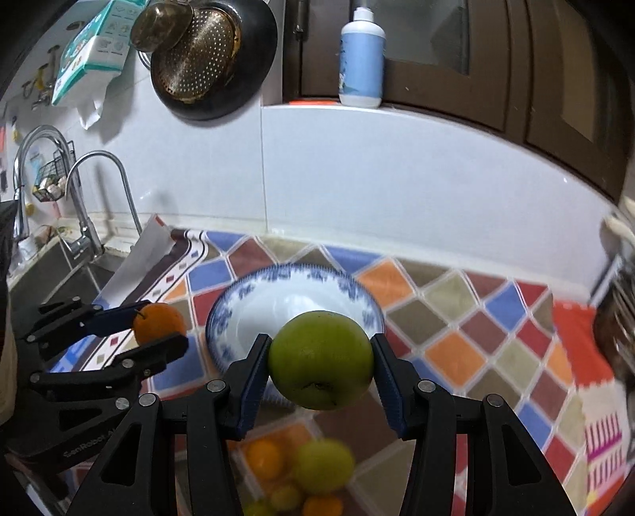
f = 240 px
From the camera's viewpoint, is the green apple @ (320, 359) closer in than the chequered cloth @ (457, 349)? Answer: Yep
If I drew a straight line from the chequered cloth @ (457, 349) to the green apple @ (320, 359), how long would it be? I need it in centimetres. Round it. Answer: My estimate is 26 centimetres.
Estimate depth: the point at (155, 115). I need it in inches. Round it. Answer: The depth is 12 inches.
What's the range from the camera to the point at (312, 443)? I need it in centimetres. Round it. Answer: I'd estimate 16 centimetres.
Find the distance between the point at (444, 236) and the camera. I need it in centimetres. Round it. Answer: The camera is 34 centimetres from the point at (444, 236).
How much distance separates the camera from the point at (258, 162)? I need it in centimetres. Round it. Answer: The camera is 33 centimetres from the point at (258, 162).
